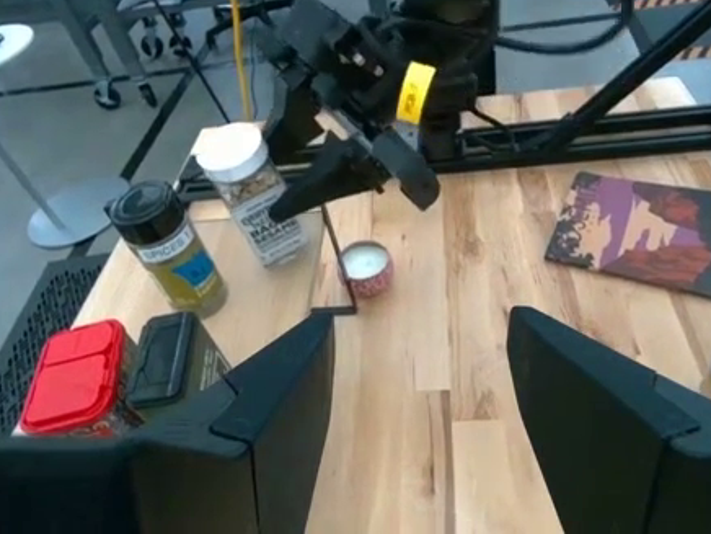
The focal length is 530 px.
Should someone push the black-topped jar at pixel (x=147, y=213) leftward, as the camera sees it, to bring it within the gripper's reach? no
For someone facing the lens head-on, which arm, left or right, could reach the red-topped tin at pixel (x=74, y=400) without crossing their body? right
